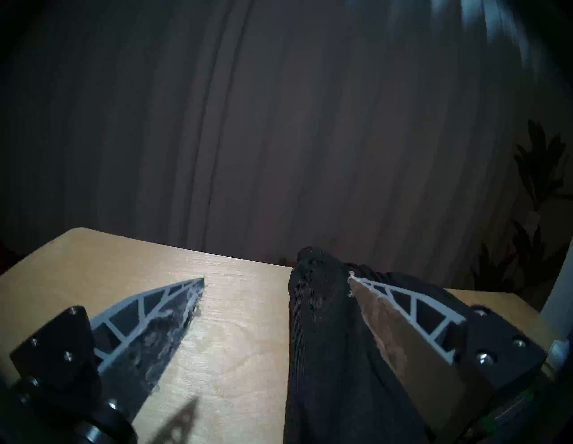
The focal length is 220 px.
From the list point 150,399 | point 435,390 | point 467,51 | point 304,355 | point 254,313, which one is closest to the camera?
point 435,390

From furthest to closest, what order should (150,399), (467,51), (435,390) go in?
(467,51), (150,399), (435,390)

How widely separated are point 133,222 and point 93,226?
0.766 ft

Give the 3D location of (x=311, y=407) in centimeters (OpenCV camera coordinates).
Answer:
(2.4, 15.9, 16.4)

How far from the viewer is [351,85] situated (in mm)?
919

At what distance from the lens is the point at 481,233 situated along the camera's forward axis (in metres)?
1.148

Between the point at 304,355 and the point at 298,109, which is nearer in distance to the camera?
the point at 304,355

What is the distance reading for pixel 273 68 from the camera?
86.9 cm

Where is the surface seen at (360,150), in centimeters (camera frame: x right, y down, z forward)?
(36.2, -33.5, 100.7)

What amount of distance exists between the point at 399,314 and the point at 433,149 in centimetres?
121.6

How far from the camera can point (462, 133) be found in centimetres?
96.8

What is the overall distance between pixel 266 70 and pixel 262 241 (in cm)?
78.4

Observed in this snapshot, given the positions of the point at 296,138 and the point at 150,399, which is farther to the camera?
the point at 296,138

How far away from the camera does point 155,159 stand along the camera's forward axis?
90.7 cm

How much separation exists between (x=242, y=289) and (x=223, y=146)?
0.783 m

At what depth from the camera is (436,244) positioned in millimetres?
1151

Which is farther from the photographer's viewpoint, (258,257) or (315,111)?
(258,257)

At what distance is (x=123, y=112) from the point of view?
2.720ft

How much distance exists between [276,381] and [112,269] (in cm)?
26.0

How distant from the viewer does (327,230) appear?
1.128 m

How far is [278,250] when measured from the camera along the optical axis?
1144 mm

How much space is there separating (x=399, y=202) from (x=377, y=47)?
2.452 feet

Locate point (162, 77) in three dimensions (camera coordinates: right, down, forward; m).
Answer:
(-0.508, -0.601, 0.805)
